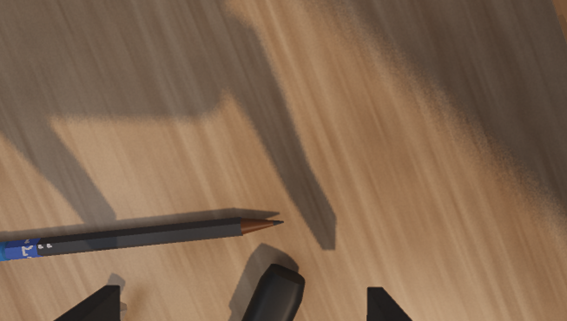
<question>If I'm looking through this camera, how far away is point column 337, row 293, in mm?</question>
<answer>About 140 millimeters</answer>
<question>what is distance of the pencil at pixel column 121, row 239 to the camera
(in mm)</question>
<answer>About 132 millimeters</answer>
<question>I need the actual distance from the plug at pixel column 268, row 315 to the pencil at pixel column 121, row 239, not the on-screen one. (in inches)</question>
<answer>About 2.3 inches</answer>
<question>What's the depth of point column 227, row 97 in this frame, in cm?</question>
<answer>About 13.4 centimeters</answer>
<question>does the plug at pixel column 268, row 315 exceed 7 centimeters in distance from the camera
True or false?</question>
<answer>True</answer>
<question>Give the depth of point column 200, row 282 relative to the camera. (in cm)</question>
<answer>About 14.0 centimeters</answer>
